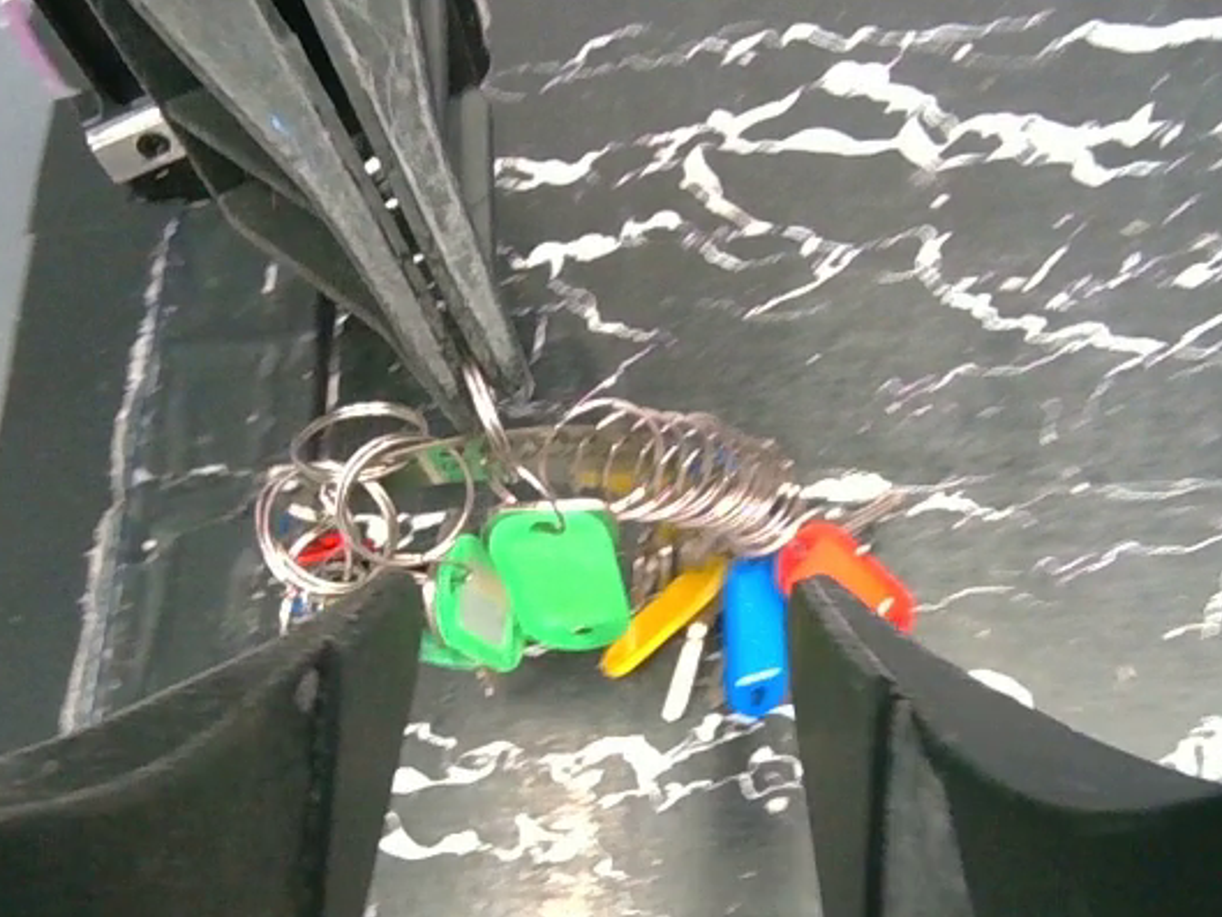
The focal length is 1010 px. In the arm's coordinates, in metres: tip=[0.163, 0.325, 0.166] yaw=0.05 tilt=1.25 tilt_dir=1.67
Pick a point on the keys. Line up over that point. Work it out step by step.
Keys: at (555, 573)
Spot straight below the gripper: (698, 725)
Offset right in the image ≈ -0.011 m
Offset up in the image ≈ 0.009 m
Image right, in the arm's axes = (cos(yaw), sin(yaw)) = (cos(0.05), sin(0.05)) = (0.999, 0.050)
Image up, in the arm's axes = (-sin(yaw), cos(yaw)) = (-0.050, 0.999)
Move = offset right × image right + offset up × image up = -0.011 × (0.999, 0.050) + 0.009 × (-0.050, 0.999) = (-0.011, 0.008) m
Goal = tip + move = (0.163, 0.325) + (-0.011, 0.008) = (0.152, 0.333) m
Length of the move = √((-0.011)² + 0.008²) = 0.014 m
Lined up to begin with (within 0.02 m)? 0.014 < 0.02, so yes
